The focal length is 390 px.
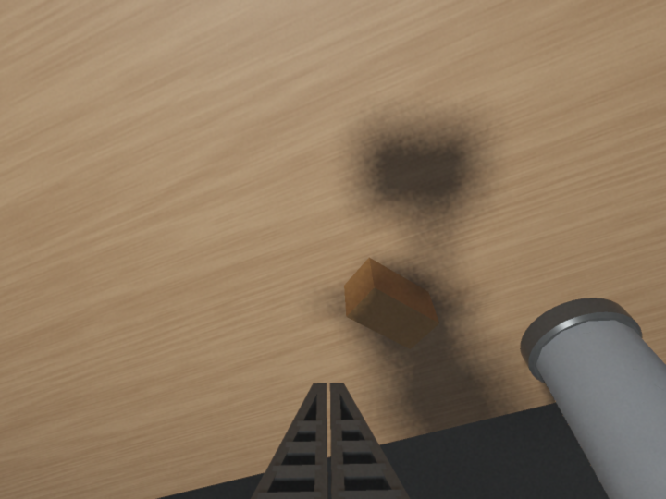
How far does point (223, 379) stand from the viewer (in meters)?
0.36

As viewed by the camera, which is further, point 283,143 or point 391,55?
point 283,143

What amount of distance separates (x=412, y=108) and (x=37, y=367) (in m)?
0.38

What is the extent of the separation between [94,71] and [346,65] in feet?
0.46

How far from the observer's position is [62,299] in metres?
0.31

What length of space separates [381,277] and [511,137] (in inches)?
4.80

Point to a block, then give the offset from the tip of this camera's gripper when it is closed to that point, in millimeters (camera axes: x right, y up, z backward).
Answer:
[389, 304], offset (40, -1, -169)

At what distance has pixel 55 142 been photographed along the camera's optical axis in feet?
0.78

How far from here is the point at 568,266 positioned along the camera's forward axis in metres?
0.30

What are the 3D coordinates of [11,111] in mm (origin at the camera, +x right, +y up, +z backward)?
(-187, 80, -228)

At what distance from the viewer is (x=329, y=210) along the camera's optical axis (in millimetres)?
268

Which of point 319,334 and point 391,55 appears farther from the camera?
point 319,334

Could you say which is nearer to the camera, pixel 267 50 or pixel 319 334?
pixel 267 50

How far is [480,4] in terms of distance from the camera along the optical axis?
0.20m

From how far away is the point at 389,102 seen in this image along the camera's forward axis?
0.753 ft

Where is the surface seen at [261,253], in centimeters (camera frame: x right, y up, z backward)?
(-5.2, -0.3, -28.6)

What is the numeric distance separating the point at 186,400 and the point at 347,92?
318 mm

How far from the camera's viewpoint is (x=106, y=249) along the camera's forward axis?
0.28m
